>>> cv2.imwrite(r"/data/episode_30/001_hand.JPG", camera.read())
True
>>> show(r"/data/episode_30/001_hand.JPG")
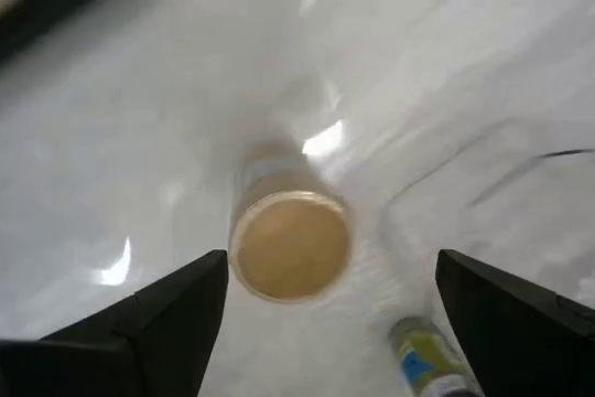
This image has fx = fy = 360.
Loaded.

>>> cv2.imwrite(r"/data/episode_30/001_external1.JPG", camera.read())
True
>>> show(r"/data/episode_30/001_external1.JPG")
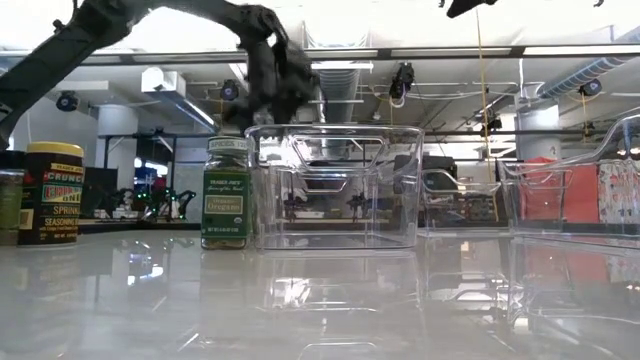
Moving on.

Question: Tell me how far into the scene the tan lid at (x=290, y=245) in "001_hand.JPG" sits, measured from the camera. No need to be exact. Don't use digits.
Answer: sixteen centimetres

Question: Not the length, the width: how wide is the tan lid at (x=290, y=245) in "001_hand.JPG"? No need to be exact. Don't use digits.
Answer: five centimetres

